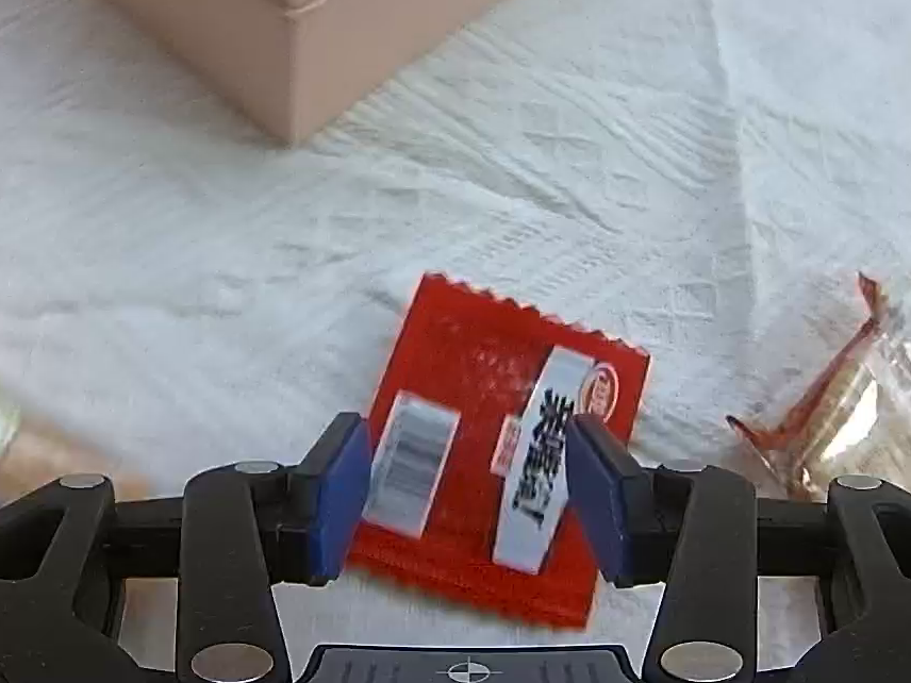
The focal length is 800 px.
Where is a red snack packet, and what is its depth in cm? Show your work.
Position in the image: (465, 485)
Endpoints: (451, 595), (545, 316)
Span in pixels = √((545 - 451)² + (595 - 316)²) = 294 px
Physical span ≈ 6.9 cm
Distance = focal length × physical span / span in pixels = 800 × 6.9 / 294 = 18.8 cm
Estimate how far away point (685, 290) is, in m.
0.227
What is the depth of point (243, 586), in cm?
7.2
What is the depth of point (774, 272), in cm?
23.5
